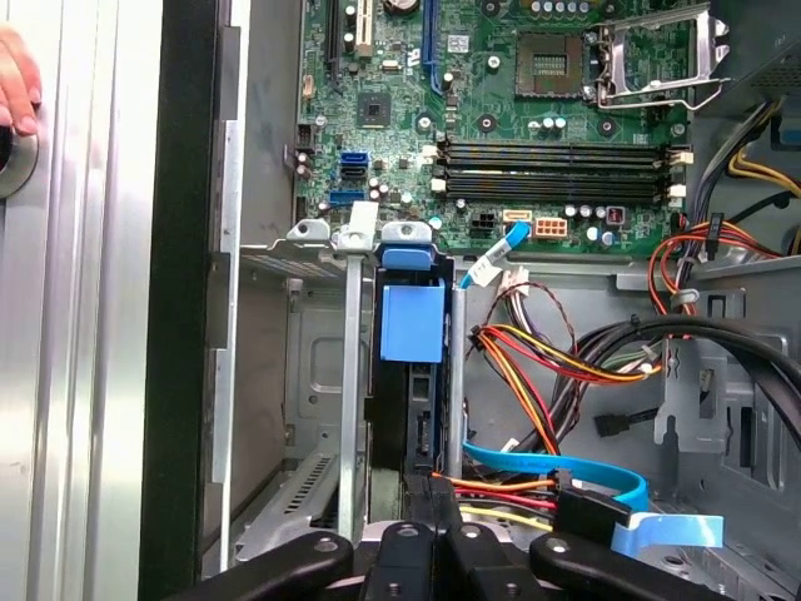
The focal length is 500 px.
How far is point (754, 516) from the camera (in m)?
0.241
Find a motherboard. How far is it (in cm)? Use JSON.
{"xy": [454, 113], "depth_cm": 31.6}
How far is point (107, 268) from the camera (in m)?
0.344
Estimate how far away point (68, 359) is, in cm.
34.3
